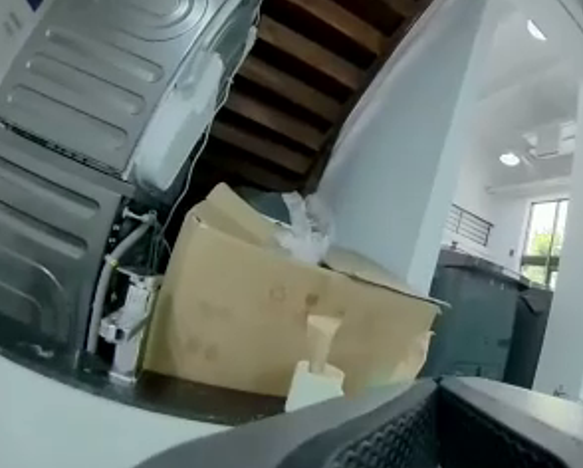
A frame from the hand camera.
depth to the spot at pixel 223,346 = 22 in
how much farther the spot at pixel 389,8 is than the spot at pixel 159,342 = 33 in
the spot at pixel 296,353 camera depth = 22 in
